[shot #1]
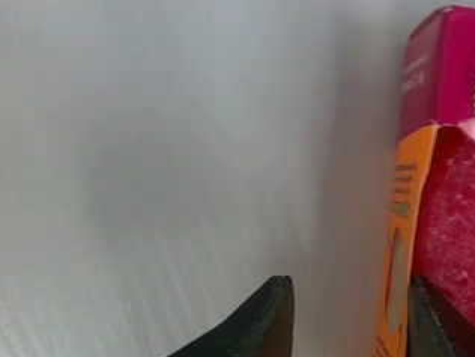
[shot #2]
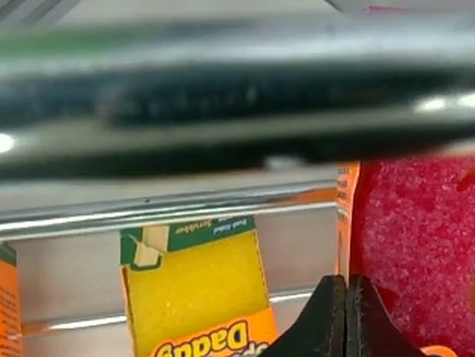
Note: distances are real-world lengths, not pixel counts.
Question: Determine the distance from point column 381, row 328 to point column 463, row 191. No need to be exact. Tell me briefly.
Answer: Somewhere around 2 inches.

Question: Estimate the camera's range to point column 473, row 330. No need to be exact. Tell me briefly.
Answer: Roughly 5 inches.

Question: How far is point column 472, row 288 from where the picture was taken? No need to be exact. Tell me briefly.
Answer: About 5 inches.

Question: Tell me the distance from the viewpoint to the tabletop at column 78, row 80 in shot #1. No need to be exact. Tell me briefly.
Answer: I'd say 7 inches.

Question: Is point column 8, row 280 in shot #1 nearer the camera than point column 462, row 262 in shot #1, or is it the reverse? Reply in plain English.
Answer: Point column 462, row 262 in shot #1, by the look of it.

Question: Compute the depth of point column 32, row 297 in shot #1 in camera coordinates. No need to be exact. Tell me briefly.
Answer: I'd estimate 7 inches.

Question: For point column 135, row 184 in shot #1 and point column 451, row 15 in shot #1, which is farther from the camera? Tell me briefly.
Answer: Point column 135, row 184 in shot #1 lies farther out.

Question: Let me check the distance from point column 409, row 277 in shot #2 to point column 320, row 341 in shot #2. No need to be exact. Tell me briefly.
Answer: 2 inches or so.

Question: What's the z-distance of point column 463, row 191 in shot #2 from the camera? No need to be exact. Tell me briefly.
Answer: Roughly 5 inches.

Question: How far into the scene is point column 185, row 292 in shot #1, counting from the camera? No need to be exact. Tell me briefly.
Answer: I'd say 7 inches.

